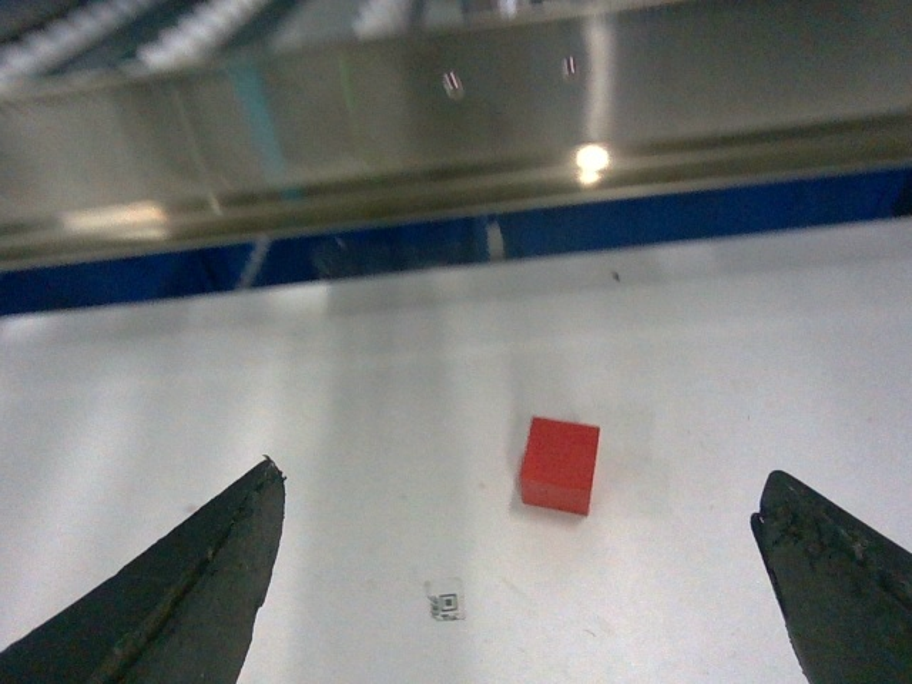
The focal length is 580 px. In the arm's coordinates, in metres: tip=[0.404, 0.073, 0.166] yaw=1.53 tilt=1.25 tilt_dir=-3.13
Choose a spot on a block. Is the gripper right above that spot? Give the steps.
Block: at (559, 465)
Going straight down, the gripper lands: below the image
Gap right in the image ~ 0.009 m
Gap up in the image ~ 0.097 m
Image right, in the arm's axes = (cos(yaw), sin(yaw)) = (cos(1.53), sin(1.53)) = (0.041, 0.999)
Image up, in the arm's axes = (-sin(yaw), cos(yaw)) = (-0.999, 0.041)
Move = gap right * image right + gap up * image up = 0.009 * (0.041, 0.999) + 0.097 * (-0.999, 0.041) = (-0.097, 0.013) m
Goal = tip + move = (0.404, 0.073) + (-0.097, 0.013) = (0.307, 0.086) m
Distance to move = sqrt((-0.097)**2 + 0.013**2) = 0.098 m
Lined up (within 0.02 m)? 0.098 >= 0.02, so no
